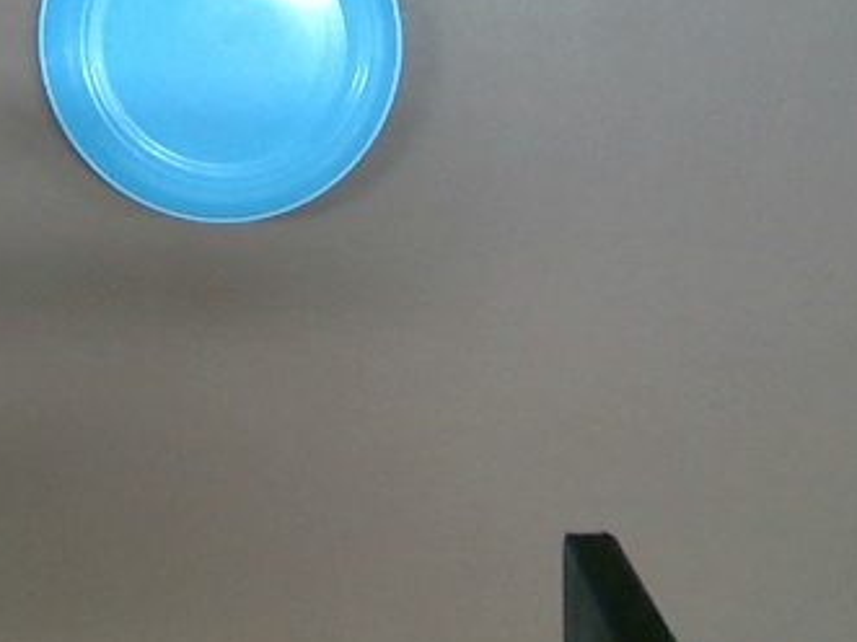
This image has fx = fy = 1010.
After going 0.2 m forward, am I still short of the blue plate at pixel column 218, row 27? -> yes
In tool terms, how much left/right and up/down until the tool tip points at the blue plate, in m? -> 0.052 m to the left, 0.101 m up
